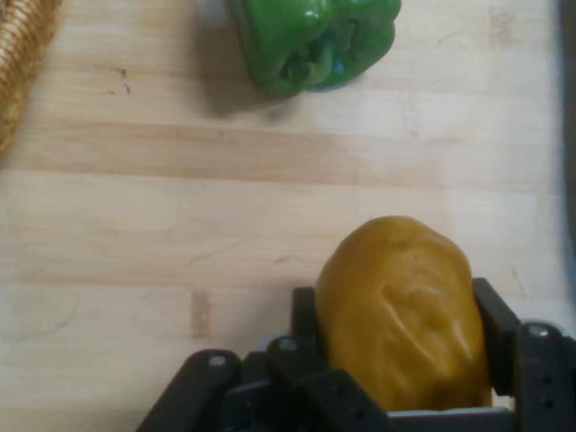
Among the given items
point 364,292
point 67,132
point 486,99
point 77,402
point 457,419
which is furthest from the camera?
point 486,99

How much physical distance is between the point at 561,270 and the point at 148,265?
180 millimetres

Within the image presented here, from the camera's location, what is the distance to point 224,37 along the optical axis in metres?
0.284

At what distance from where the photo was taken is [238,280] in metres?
0.256

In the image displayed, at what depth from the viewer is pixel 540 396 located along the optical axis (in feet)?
0.357

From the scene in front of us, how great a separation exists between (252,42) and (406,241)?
105 millimetres

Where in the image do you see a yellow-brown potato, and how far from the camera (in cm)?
(405,310), 15.2 cm

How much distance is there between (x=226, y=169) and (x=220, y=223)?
2.5 cm

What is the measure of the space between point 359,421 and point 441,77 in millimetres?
223

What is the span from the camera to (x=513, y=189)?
28.0 cm

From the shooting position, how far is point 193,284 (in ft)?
0.831

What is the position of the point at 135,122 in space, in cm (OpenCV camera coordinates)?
(-6.7, -4.2, 26.8)

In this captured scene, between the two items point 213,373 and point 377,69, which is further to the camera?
point 377,69

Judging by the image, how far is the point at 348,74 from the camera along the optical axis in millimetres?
274

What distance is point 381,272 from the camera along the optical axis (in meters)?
0.161

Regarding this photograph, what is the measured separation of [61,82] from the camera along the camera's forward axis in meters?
0.269

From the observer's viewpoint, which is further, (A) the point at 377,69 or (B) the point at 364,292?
(A) the point at 377,69

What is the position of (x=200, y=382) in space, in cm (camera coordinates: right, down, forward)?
(-1.8, 3.4, 12.4)
